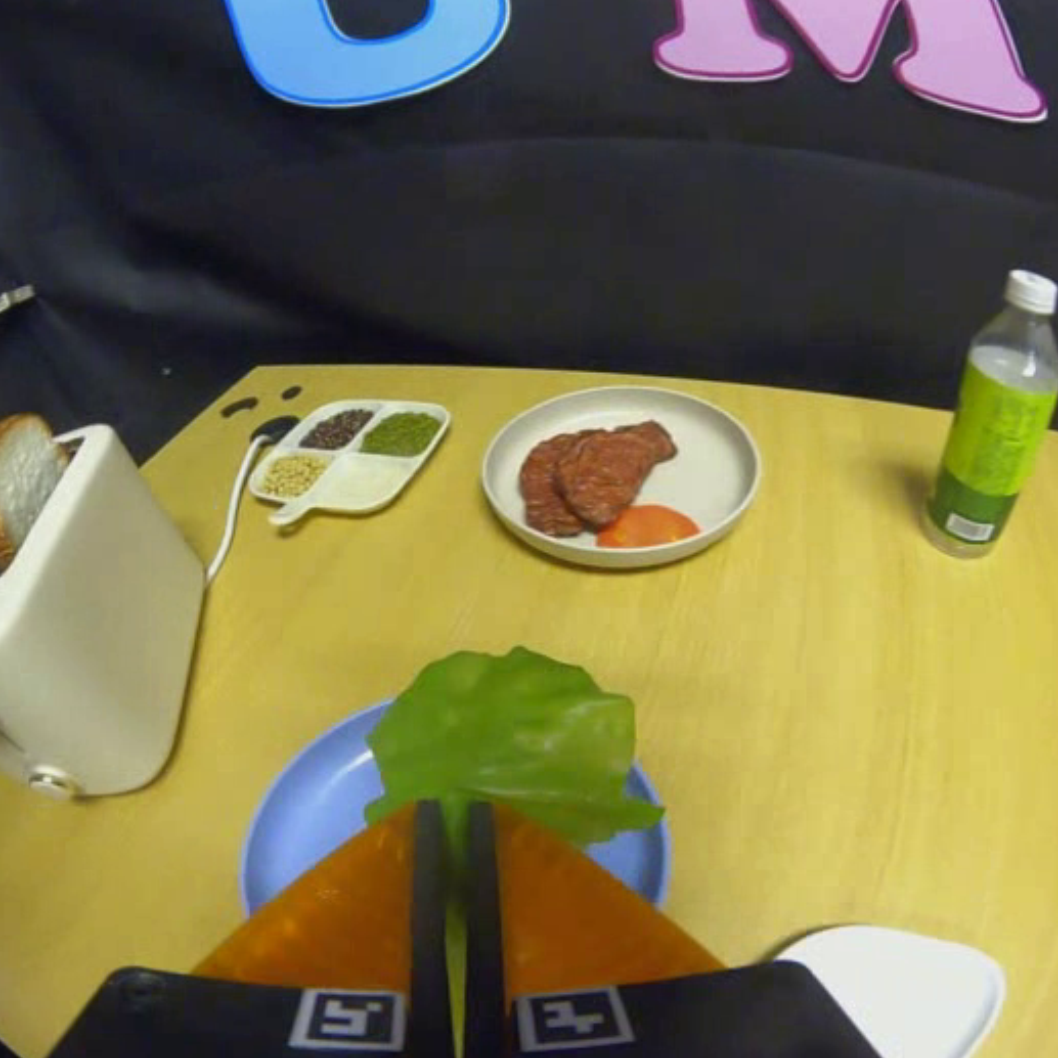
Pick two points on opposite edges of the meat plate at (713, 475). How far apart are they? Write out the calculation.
Physical span ≈ 20.2 cm
Opposite edges: (481, 477), (760, 477)
Span in pixels = 760 - 481 = 279 px
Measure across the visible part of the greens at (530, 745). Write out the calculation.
Physical span ≈ 6.8 cm
Opposite edges: (374, 727), (632, 757)
Span in pixels = √((632 - 374)² + (757 - 727)²) = 260 px
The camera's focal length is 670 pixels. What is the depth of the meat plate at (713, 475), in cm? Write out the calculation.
Distance from the camera = focal length × physical span / span in pixels = 670 × 20.2 / 279 = 48.5 cm
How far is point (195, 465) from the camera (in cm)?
62.3
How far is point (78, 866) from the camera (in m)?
0.32
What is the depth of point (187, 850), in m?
0.32
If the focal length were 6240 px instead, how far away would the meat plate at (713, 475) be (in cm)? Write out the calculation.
Distance from the camera = focal length × physical span / span in pixels = 6240 × 20.2 / 279 = 451.8 cm
